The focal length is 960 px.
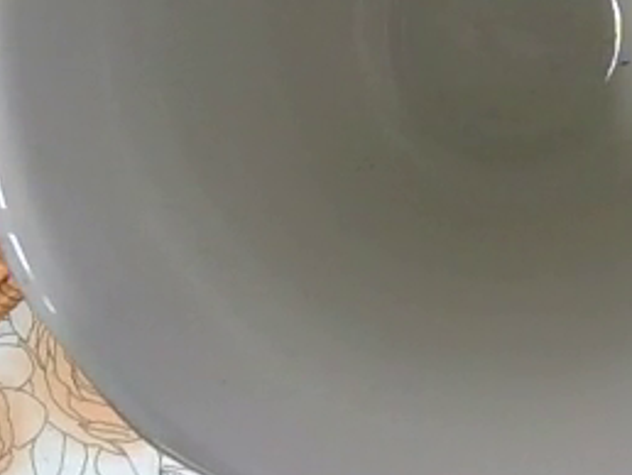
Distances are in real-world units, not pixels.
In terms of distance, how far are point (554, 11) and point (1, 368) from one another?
6.81 inches

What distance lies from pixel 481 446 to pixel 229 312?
24mm

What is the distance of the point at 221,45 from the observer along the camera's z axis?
0.292ft

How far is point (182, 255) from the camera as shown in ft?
0.271

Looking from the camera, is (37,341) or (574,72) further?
(37,341)

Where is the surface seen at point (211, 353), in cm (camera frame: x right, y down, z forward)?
(-0.8, 0.9, 8.0)

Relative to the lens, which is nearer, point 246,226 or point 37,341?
point 246,226

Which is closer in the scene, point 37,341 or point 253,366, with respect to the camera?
point 253,366

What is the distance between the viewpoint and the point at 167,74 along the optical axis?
0.280 feet

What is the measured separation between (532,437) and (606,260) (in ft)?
0.065

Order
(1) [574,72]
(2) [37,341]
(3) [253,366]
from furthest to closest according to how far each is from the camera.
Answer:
(2) [37,341] > (1) [574,72] > (3) [253,366]

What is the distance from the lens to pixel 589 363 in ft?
0.260

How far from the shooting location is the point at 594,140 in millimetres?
101

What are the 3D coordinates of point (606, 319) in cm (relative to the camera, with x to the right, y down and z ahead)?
(2.5, 0.7, 8.2)

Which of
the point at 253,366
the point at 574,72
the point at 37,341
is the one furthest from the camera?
the point at 37,341

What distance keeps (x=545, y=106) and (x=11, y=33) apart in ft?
0.180

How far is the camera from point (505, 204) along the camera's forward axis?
0.098m

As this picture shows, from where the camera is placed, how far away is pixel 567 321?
0.273 ft

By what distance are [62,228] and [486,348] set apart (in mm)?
36

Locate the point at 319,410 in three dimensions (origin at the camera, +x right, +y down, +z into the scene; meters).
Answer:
(0.000, 0.014, 0.079)

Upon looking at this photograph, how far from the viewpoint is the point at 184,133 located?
0.086 m

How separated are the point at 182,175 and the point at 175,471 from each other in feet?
0.526

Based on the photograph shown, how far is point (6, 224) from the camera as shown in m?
0.077
